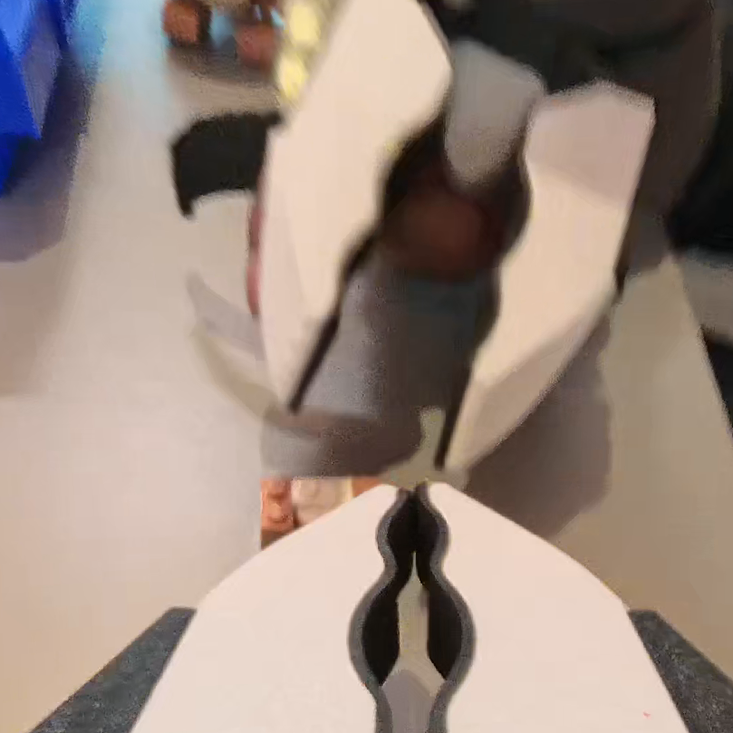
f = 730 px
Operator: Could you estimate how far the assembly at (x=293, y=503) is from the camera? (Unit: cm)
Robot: ~18.7 centimetres
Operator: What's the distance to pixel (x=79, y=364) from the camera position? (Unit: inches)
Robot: ~9.2 inches
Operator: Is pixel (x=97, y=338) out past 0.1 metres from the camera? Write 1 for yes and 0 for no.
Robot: 1
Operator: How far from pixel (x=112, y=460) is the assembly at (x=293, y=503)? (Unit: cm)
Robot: ~5.6 centimetres
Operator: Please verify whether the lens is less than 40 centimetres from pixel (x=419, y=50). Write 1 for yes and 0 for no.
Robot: 1
